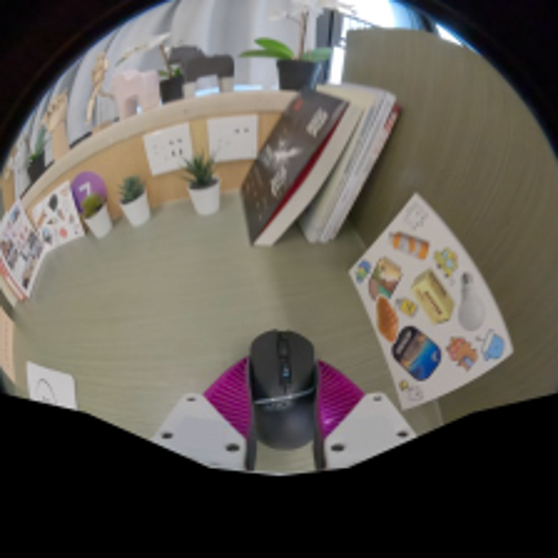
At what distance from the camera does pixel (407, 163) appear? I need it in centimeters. I'd say 19.9 cm.
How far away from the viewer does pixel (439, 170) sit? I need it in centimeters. 15.5 cm, roughly.
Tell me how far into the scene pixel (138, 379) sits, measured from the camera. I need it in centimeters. Approximately 19.3 cm.
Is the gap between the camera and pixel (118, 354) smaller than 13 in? yes
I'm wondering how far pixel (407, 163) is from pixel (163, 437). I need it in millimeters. Roughly 317 mm in a straight line.
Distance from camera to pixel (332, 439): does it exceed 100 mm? no
